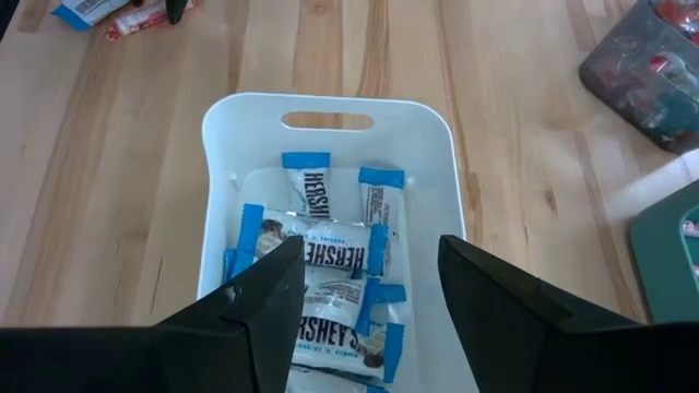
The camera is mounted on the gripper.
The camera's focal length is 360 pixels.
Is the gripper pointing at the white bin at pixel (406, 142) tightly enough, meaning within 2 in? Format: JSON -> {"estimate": true}
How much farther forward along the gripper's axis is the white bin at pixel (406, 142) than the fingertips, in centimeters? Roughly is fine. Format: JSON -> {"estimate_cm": 13}
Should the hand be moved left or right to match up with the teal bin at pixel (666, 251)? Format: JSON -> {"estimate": "right"}
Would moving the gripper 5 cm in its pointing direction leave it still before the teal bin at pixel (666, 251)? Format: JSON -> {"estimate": true}
